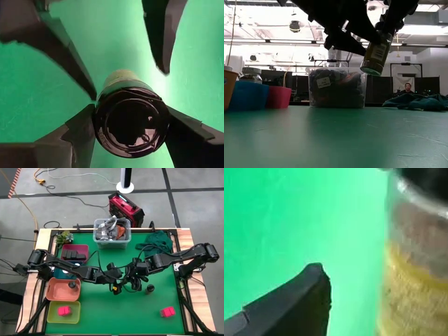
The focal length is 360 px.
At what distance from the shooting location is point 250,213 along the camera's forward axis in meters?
0.303

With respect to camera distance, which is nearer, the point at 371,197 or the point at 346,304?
the point at 346,304

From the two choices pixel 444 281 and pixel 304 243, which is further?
pixel 304 243

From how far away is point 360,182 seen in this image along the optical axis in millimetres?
311

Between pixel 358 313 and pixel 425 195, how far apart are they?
18.0 cm

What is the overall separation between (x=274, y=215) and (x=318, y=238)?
0.141 ft

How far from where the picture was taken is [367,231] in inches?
11.20

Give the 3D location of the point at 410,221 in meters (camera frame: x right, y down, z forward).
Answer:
(0.018, -0.007, 0.087)

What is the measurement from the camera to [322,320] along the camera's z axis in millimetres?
98

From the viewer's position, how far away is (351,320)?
0.818 feet

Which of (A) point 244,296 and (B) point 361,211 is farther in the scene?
(B) point 361,211

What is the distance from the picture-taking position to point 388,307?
11.4cm

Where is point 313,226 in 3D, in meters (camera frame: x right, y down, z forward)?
(-0.017, -0.020, 0.291)

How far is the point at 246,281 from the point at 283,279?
0.086 ft

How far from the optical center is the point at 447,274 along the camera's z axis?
3.49 inches

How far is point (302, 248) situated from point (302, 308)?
200 mm

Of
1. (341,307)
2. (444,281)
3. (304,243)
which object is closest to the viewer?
(444,281)

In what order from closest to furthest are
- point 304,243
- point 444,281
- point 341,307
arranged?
point 444,281 < point 341,307 < point 304,243

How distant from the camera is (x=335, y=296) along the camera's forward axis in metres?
0.260

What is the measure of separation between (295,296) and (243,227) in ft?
0.729

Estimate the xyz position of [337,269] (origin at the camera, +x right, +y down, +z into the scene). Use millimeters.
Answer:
(2, 12, 270)

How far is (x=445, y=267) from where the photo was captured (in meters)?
0.088
